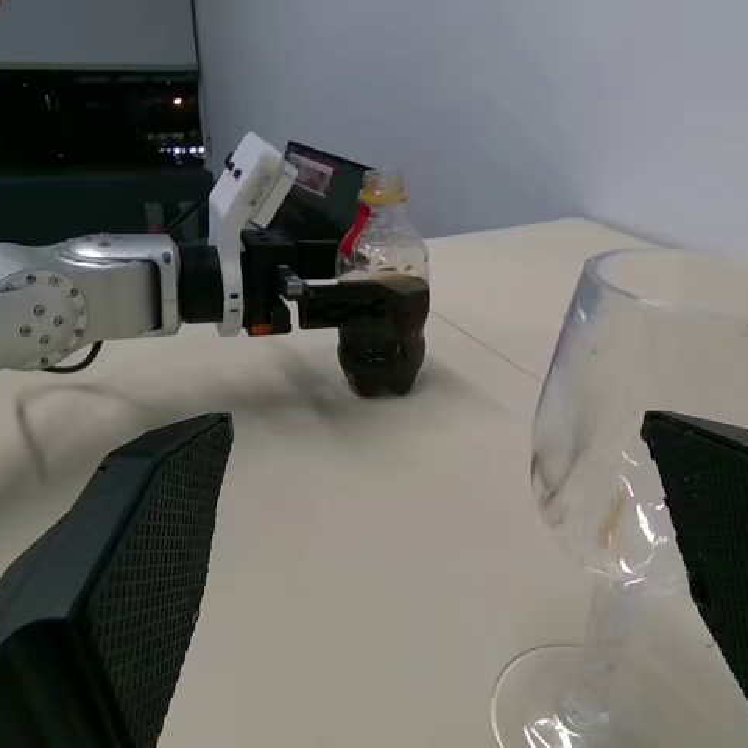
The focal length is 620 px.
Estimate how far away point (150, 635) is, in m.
0.07
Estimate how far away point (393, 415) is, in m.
0.42
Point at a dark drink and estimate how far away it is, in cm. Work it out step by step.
Location: (379, 354)
Opposite edges: (340, 331), (424, 339)
Span in pixels = sqrt((424 - 340)**2 + (339 - 331)**2) = 84 px
Physical span ~ 5.9 cm
Distance = focal length * physical span / span in pixels = 620 * 5.9 / 84 = 43.5 cm
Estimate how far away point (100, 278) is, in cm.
33.4
